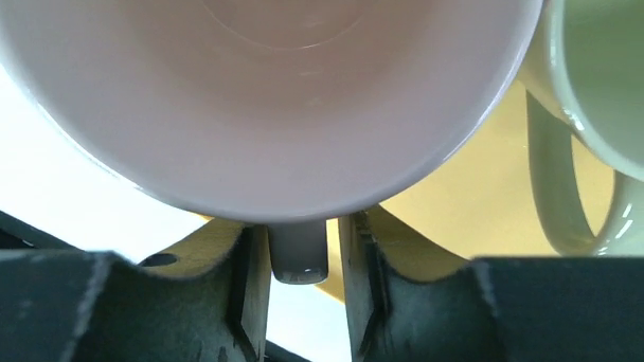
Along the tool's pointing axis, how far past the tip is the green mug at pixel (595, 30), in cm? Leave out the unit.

3

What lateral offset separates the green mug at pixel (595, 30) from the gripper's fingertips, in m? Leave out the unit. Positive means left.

-0.10

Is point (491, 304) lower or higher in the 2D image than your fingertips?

lower

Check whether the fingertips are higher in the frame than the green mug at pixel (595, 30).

no

